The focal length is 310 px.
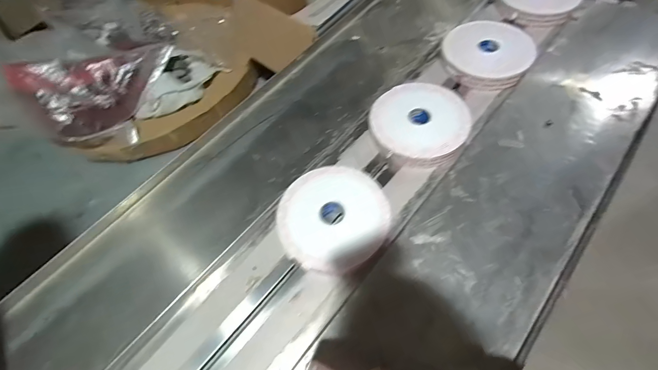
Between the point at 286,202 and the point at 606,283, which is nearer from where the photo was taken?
the point at 286,202

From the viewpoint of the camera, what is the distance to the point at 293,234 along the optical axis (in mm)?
505

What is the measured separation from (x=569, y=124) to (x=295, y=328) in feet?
1.953

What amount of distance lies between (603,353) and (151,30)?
6.060 ft

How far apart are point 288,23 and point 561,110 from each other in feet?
1.835

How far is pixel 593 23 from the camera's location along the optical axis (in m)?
0.656

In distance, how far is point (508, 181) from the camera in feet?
1.710

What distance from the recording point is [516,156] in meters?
0.548

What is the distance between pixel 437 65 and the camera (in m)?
0.705

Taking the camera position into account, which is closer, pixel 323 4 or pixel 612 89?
pixel 612 89

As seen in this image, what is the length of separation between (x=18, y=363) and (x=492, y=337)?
0.652 metres

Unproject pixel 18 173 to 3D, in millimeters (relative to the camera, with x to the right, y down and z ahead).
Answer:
(-888, -33, 900)

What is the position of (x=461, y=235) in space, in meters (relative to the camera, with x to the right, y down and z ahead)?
(0.204, 0.078, 0.485)

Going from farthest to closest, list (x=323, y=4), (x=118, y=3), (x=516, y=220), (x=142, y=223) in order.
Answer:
1. (x=118, y=3)
2. (x=323, y=4)
3. (x=142, y=223)
4. (x=516, y=220)

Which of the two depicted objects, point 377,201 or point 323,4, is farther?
point 323,4

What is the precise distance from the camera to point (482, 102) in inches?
25.12

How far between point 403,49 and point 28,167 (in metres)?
1.102

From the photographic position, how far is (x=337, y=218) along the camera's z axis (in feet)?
1.701

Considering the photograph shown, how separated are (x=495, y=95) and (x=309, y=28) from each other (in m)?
0.411

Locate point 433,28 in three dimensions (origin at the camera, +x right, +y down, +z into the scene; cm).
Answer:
(24.0, -36.0, 72.3)

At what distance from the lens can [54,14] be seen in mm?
1013

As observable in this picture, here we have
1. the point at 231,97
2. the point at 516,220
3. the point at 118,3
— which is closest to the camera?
the point at 516,220

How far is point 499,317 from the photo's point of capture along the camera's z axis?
42.7cm
